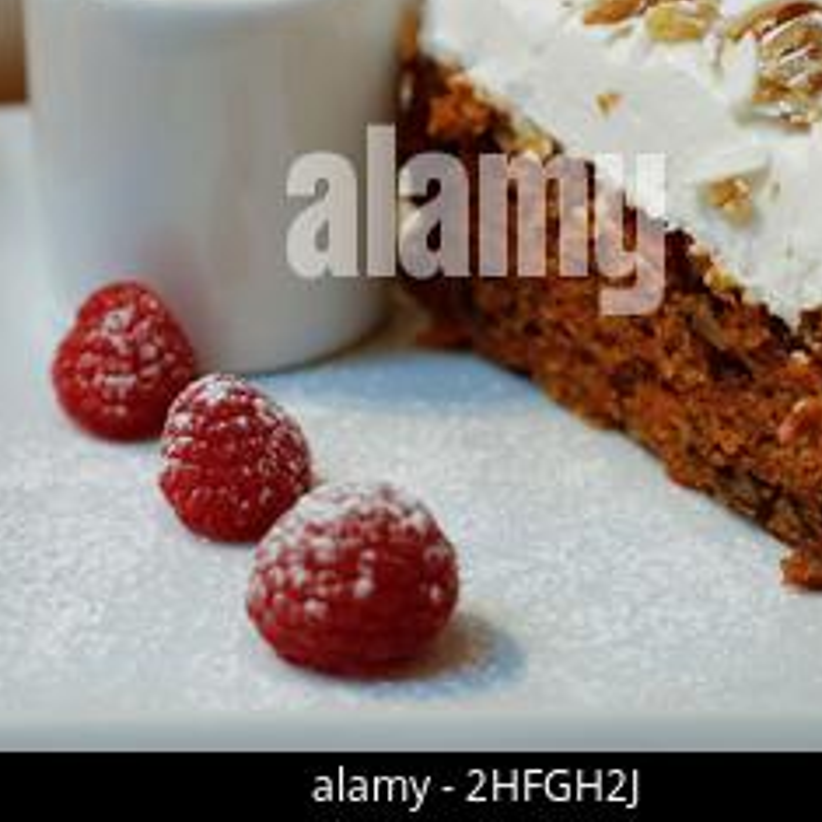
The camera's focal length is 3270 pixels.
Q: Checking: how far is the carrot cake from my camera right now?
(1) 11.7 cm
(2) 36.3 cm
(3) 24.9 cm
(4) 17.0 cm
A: 2
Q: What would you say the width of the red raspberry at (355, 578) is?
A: 1.9 cm
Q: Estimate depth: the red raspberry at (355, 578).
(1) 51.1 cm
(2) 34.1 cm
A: 2
